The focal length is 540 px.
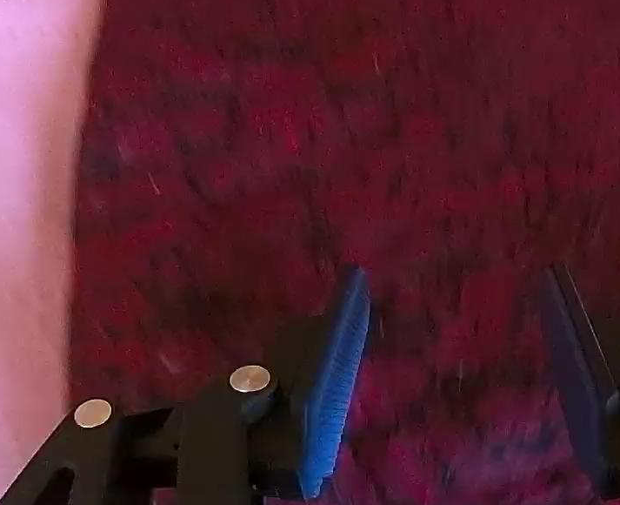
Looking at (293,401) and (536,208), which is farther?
(536,208)

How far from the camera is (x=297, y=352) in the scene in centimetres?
9.4

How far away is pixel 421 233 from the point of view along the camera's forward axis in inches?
6.48

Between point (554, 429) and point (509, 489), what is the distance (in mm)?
21

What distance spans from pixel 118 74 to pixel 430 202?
12.2 centimetres

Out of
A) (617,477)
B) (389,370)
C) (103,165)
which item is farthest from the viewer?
(103,165)

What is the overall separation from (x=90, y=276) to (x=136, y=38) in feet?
0.335

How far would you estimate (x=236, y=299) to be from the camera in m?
0.143

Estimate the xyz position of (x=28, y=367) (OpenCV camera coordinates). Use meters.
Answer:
(-0.080, 0.034, 0.133)

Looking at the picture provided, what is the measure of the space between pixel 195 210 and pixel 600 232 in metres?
0.144

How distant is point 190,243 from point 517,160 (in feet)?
0.413

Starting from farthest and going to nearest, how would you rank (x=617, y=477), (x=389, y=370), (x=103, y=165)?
(x=103, y=165) > (x=389, y=370) > (x=617, y=477)

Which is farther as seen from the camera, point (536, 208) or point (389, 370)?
point (536, 208)

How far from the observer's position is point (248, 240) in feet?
0.503

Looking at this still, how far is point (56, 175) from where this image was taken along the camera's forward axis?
0.564 ft

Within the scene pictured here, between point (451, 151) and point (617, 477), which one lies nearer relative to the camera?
point (617, 477)

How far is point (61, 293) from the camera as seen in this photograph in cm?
14.8

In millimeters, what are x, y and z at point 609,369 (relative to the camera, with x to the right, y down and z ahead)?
(46, 21, 76)

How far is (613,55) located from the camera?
0.273m

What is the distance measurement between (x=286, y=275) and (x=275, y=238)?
1.3 centimetres

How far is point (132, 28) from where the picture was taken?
0.655 feet

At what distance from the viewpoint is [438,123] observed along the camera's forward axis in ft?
0.646

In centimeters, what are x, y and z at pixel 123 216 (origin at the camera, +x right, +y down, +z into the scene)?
(-5.6, -0.8, 15.6)
